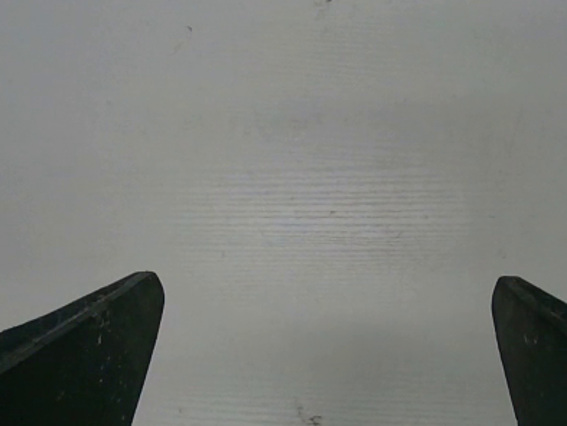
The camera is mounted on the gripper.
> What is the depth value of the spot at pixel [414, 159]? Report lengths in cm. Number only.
35.8
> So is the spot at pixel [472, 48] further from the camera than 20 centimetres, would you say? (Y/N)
Y.
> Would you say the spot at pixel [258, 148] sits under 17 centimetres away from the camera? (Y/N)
N.
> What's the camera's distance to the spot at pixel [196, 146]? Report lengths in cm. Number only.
37.7
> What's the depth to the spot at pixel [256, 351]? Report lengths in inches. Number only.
14.0
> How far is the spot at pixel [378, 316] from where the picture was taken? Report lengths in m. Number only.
0.348
